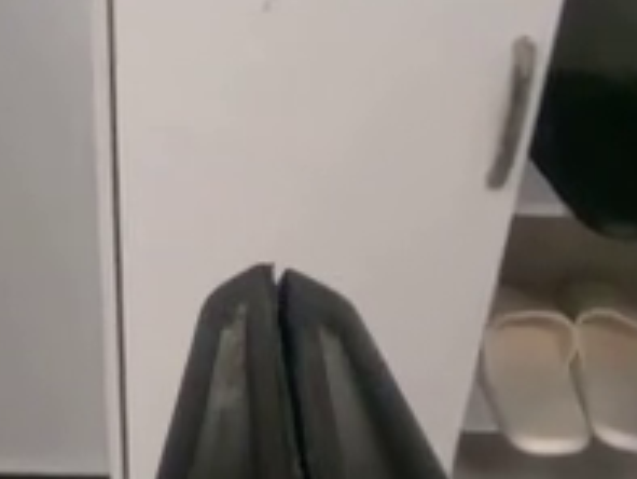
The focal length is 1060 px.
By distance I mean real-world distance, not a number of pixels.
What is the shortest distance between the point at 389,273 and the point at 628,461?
458 mm

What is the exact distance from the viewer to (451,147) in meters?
0.622

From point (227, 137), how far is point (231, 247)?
0.073 metres

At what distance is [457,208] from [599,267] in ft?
1.255

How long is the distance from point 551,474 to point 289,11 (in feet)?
2.069

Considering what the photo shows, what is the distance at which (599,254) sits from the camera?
0.978 meters

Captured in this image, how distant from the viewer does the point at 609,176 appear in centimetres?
73.6

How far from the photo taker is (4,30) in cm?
83.6

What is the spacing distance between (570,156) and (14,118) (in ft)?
1.429

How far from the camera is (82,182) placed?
910 mm

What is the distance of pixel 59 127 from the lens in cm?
88.5

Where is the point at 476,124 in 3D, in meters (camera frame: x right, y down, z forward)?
(0.082, -0.061, 0.615)

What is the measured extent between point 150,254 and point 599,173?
0.989 feet

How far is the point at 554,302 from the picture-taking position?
0.931 m

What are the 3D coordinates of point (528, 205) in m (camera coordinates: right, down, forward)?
(0.132, -0.020, 0.730)

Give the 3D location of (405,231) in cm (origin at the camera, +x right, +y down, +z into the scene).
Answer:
(4.7, -0.4, 65.1)

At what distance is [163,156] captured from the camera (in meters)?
0.608

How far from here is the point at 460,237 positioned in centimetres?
65.8
